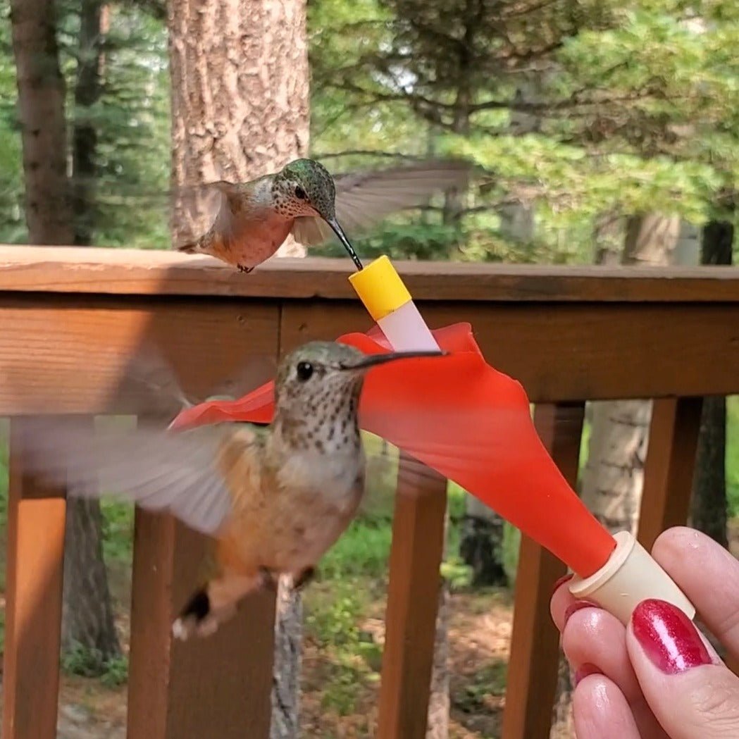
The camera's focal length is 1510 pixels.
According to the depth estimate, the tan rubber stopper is 365mm from the camera.
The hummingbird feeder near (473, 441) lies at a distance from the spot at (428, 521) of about 193mm.
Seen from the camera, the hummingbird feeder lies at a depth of 318mm.
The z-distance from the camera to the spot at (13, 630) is 466mm.
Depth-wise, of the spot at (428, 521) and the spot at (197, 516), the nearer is the spot at (197, 516).
